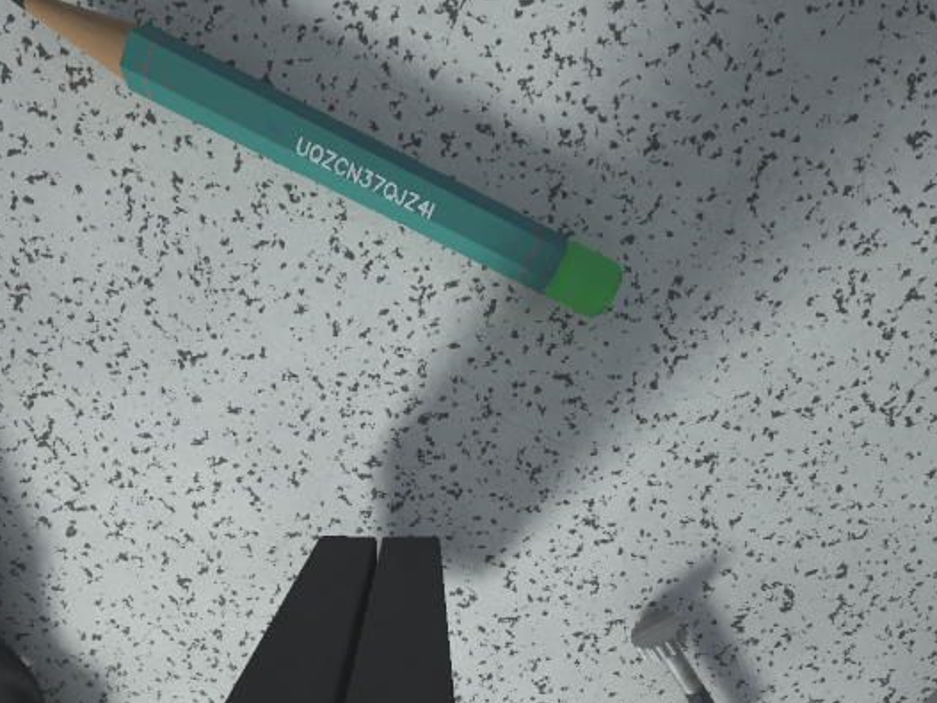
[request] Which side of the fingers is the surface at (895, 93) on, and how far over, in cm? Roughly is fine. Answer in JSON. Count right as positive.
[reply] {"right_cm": 8}
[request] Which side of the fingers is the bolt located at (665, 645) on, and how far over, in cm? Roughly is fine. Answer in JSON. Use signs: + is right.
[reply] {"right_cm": 5}
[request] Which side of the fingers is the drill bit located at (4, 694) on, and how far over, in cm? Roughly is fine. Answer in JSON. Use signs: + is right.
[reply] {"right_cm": -7}
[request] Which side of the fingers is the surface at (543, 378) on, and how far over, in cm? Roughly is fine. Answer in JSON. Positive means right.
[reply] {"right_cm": 3}
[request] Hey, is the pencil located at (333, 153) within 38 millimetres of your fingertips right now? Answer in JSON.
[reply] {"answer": false}
